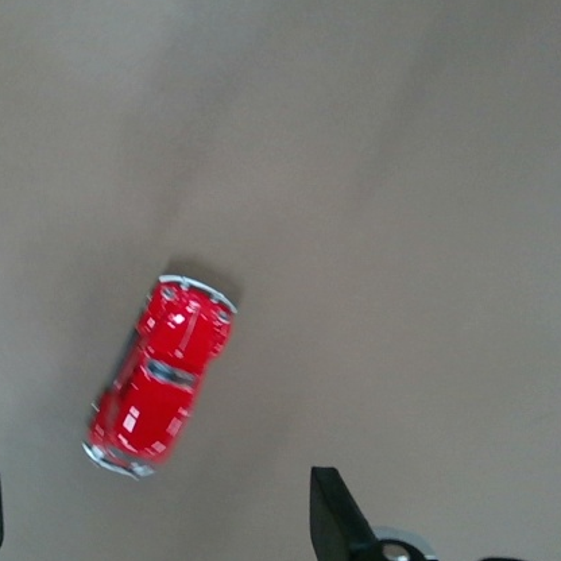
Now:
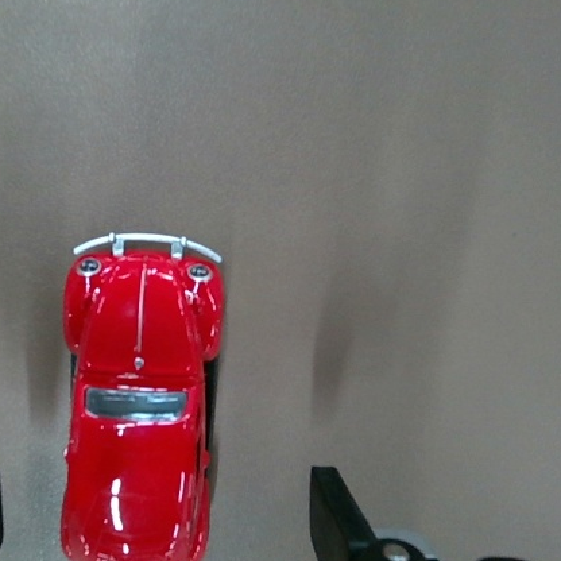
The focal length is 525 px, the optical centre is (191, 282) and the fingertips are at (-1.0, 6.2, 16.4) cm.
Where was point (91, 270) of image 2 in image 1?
[168, 295]
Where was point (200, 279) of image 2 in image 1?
[223, 321]
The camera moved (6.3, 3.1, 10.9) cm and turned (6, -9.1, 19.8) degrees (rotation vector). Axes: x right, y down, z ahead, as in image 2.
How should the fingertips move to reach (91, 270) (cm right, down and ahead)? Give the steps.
In image 1: (168, 295)
Lens distortion: small
Without the rotation = (168, 295) rotated by (-6, 9.1, -19.8) degrees = (266, 342)
Disparity in x = 266 - 91 = 175 px
Pixels from centre = 266 - 191 = 75 px
Depth = (focal length · move right - pixels from centre · move ahead) / disparity = (525 · 6.3 - 75 · 10.9) / 175 = (3307.5 - 817.5) / 175 = 2490 / 175 = 14.2 cm
Right of the camera = (x - centre x) · depth / focal length = (91 - 191) · 14.2 / 525 = -2.7 cm
Down from the camera = (y - centre y) · depth / focal length = (270 - 282) · 14.2 / 525 = -0.3 cm
From the fingertips = (right, down, depth) - fingertips = (-2.7, -0.3, 14.2) - (-1.0, 6.2, 16.4) = (-1.7, -6.5, -2.2) cm
If I closed now, would that point be between the fingertips? no
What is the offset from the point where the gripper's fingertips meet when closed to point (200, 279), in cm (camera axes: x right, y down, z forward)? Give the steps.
In image 1: (223, 321)
Lens distortion: small
Without the rotation = (223, 321) rotated by (-6, 9.1, -19.8) degrees = (329, 349)
Disparity in x = 329 - 200 = 129 px
Pixels from centre = 329 - 191 = 138 px
Depth = (focal length · move right - pixels from centre · move ahead) / disparity = (525 · 6.3 - 138 · 10.9) / 129 = (3307.5 - 1504.2) / 129 = 1803.3 / 129 = 14.0 cm
Right of the camera = (x - centre x) · depth / focal length = (200 - 191) · 14.0 / 525 = 0.2 cm
Down from the camera = (y - centre y) · depth / focal length = (279 - 282) · 14.0 / 525 = -0.1 cm
From the fingertips = (right, down, depth) - fingertips = (0.2, -0.1, 14.0) - (-1.0, 6.2, 16.4) = (1.2, -6.3, -2.4) cm
If I closed now, would that point be between the fingertips? no
